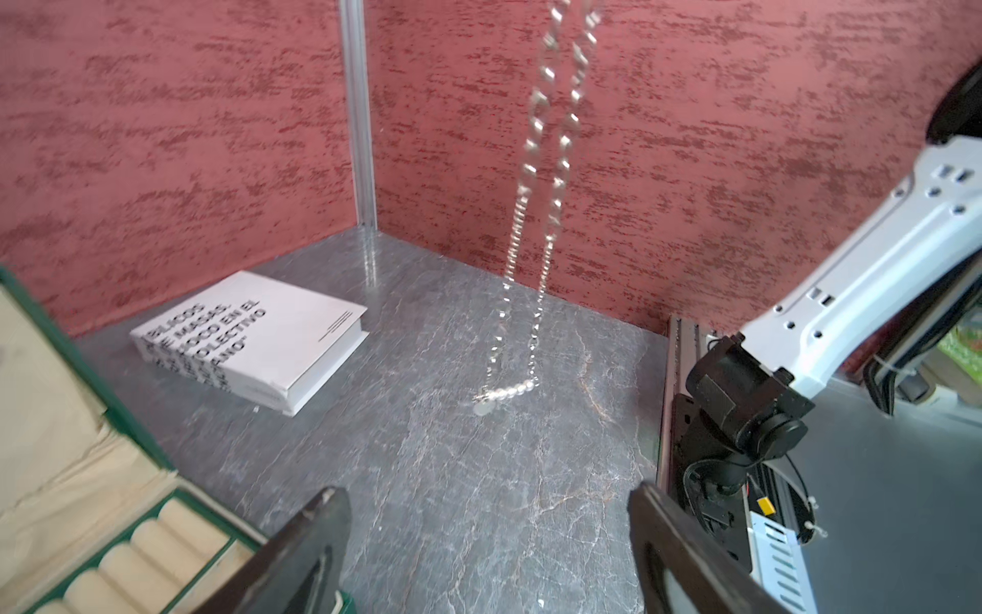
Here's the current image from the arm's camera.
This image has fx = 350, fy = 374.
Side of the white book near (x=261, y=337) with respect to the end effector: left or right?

left

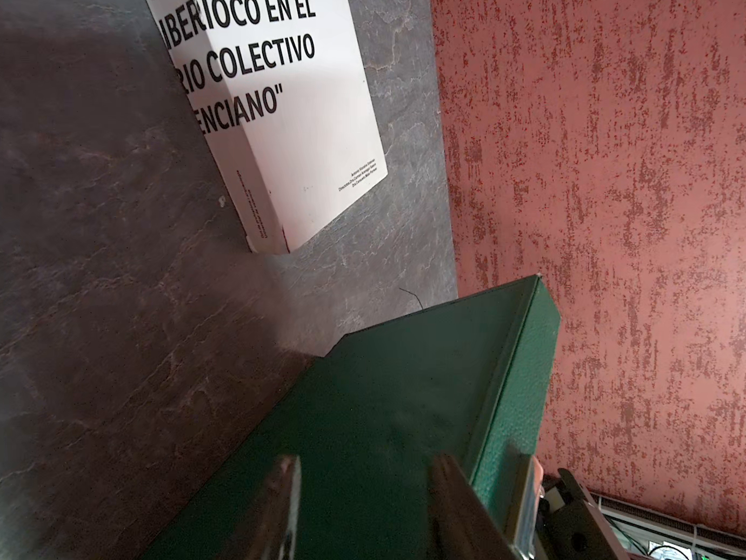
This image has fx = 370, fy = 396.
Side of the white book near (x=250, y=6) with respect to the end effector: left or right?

left

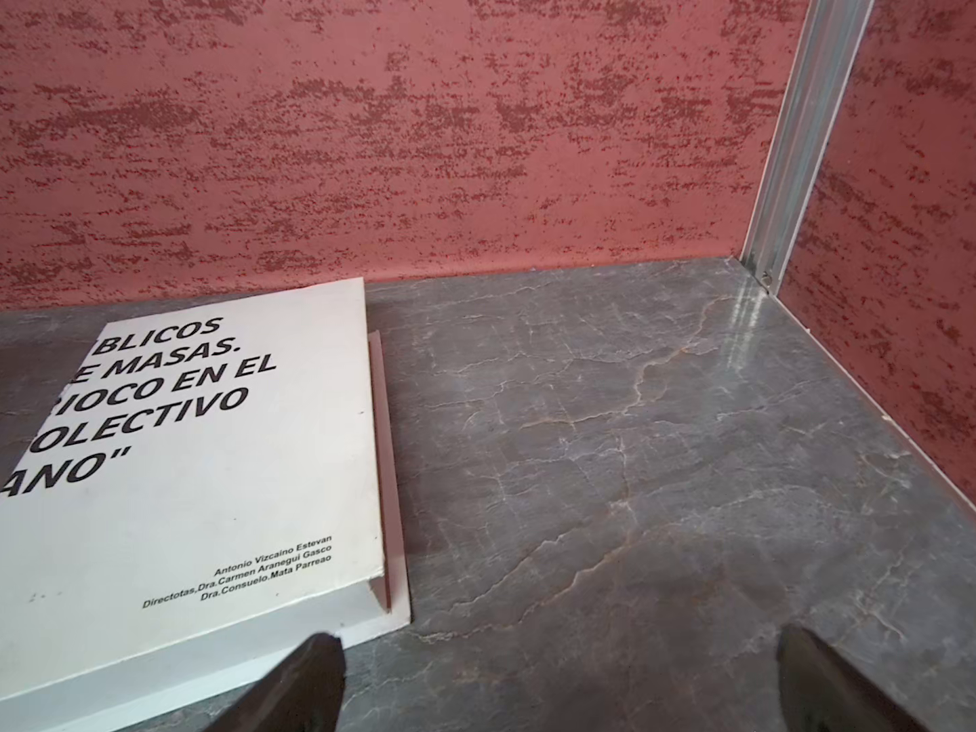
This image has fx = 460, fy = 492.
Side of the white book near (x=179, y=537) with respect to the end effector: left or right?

left

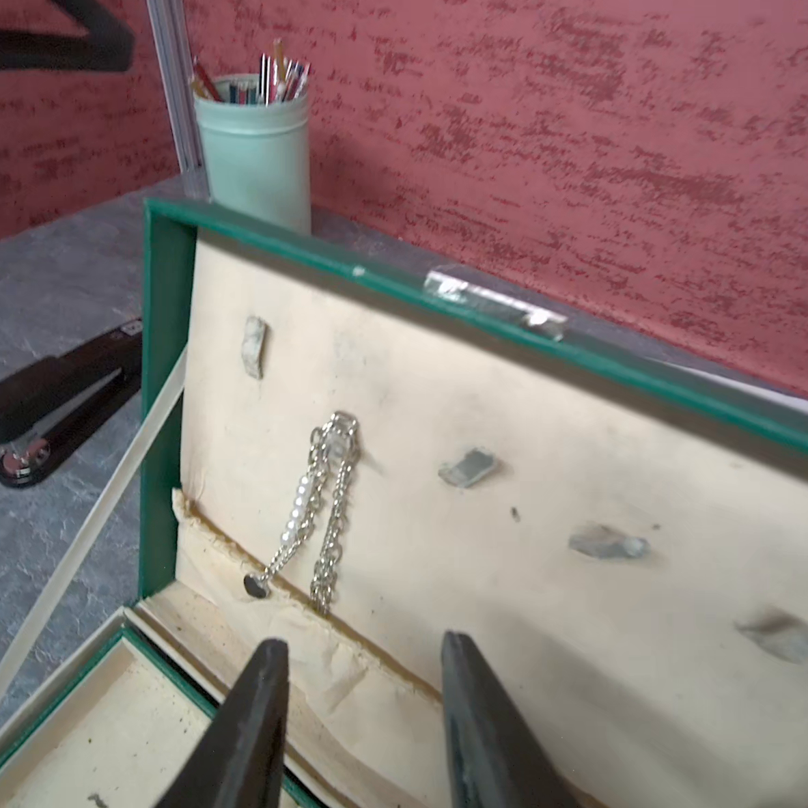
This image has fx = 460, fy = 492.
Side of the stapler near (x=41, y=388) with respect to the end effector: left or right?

left

